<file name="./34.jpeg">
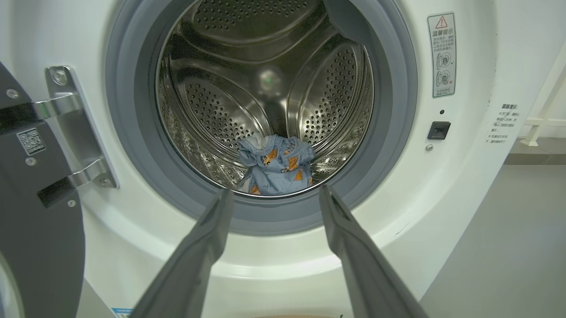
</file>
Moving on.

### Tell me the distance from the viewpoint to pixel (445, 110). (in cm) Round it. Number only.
23

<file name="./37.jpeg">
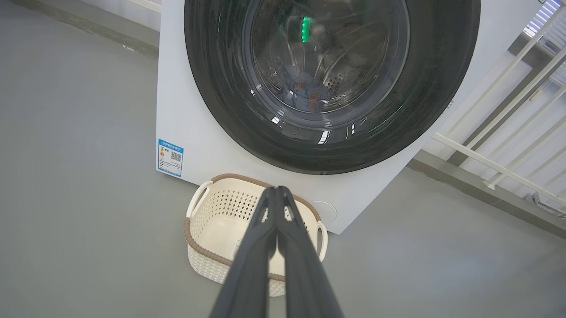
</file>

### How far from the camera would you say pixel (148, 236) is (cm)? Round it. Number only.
46

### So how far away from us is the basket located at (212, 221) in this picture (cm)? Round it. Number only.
54

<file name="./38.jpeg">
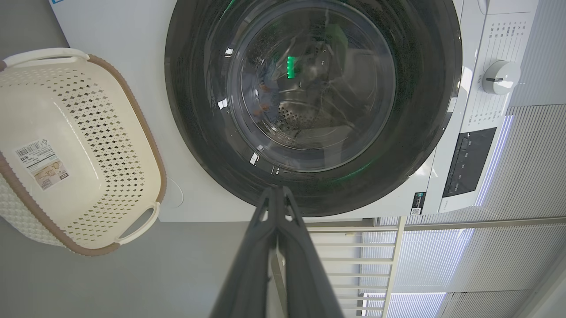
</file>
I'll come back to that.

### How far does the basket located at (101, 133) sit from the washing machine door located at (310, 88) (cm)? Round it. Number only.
42

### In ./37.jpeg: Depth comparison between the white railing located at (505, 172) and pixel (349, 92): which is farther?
white railing located at (505, 172)

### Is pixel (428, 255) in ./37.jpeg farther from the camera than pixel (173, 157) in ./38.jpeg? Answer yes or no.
Yes.

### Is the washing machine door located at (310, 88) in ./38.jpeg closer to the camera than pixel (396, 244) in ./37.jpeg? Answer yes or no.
Yes.

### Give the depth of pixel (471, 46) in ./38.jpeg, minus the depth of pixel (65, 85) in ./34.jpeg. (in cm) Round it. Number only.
12

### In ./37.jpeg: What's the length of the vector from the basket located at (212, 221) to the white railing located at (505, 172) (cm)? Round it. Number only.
179

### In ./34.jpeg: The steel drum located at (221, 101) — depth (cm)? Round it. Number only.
52

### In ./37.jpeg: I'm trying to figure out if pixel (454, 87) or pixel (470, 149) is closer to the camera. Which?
pixel (454, 87)

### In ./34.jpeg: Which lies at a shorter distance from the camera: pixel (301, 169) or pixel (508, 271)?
pixel (301, 169)

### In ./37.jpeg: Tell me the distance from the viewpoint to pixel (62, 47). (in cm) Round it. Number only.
79

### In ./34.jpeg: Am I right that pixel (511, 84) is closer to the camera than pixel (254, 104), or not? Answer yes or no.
Yes.

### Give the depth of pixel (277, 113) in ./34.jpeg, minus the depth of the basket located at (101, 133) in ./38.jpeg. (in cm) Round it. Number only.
14

